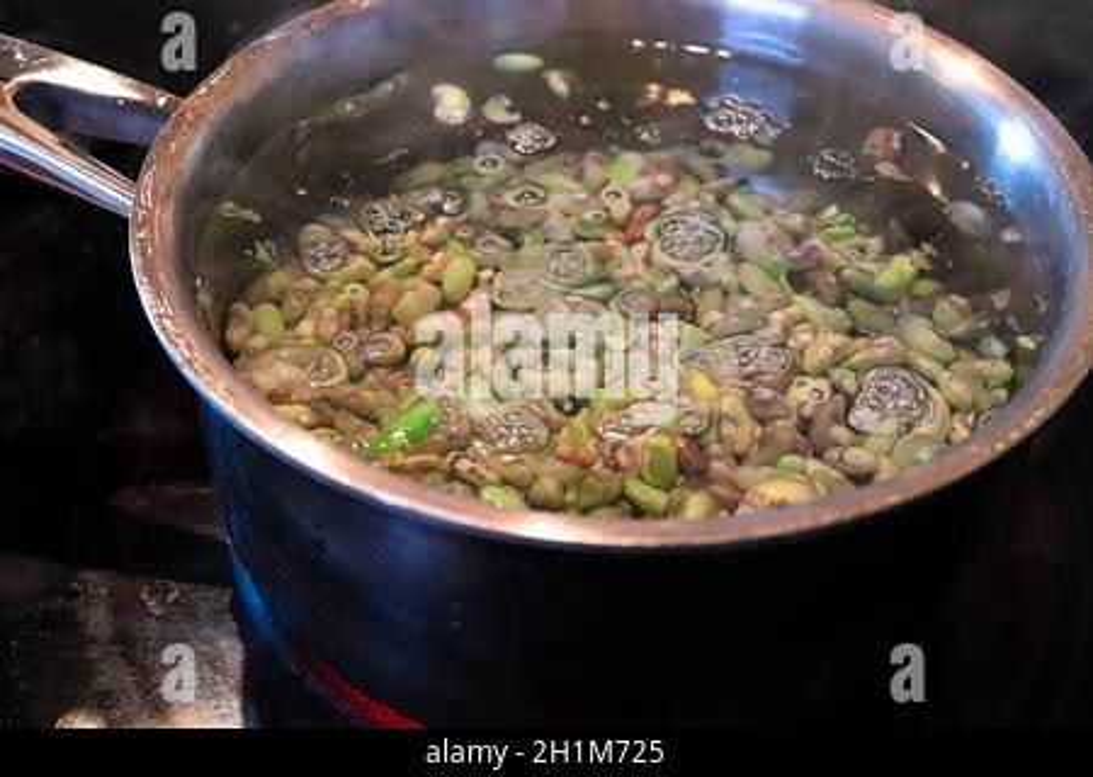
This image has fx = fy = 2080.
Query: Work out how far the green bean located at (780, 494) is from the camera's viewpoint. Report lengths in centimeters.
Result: 40.7 centimeters.
